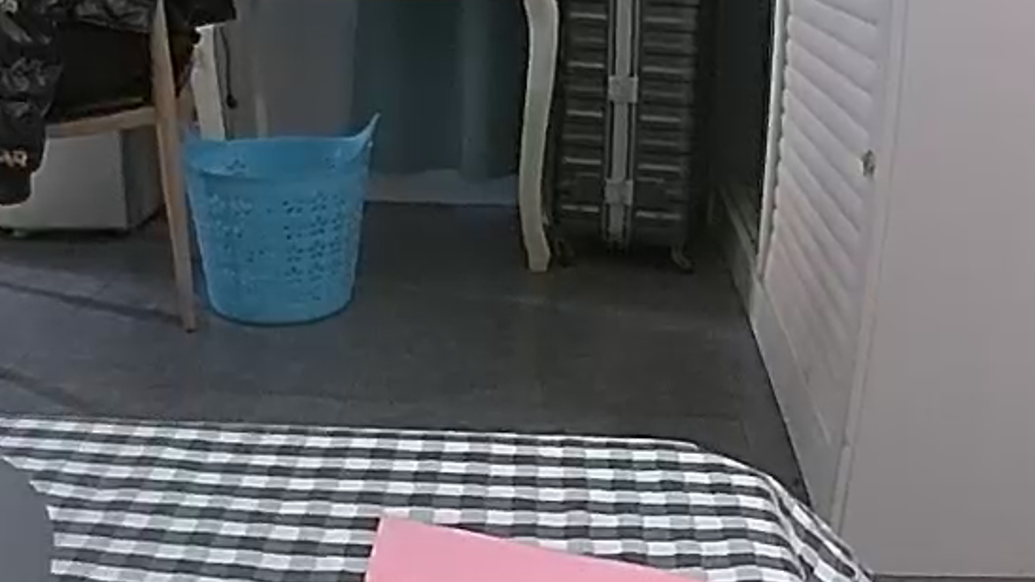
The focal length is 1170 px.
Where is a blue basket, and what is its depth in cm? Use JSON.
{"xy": [272, 212], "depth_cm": 202.6}
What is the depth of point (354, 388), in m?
1.856
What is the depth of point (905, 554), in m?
1.320
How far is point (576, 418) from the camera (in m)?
1.757
